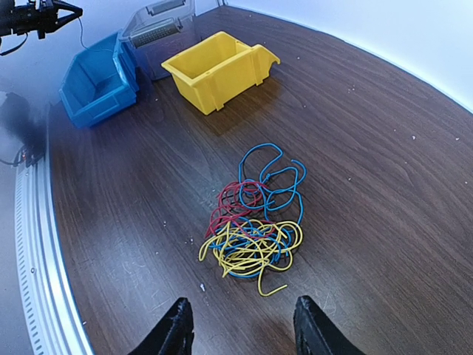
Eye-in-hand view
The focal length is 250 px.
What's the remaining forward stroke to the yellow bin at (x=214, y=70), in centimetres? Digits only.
33.0
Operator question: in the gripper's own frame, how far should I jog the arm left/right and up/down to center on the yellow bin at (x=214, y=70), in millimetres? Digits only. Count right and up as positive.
(-42, 90)
